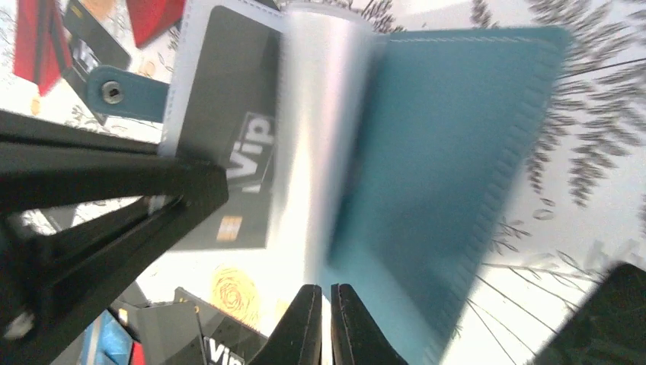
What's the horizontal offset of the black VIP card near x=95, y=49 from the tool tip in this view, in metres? Left by 0.161 m
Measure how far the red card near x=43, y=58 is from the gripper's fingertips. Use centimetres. 29.9 cm
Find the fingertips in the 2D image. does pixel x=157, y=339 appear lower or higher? Lower
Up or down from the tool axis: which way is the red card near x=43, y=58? Up
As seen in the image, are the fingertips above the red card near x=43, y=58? No
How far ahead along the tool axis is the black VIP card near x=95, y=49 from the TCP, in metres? 0.162 m
